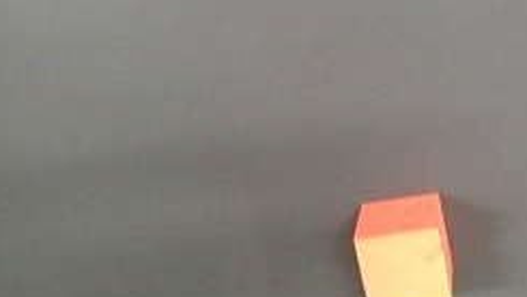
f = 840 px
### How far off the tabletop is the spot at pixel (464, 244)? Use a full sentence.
Measured up from the tabletop, the spot at pixel (464, 244) is at 0.000 metres.

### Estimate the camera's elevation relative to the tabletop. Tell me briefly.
The camera is 0.588 metres above the tabletop.

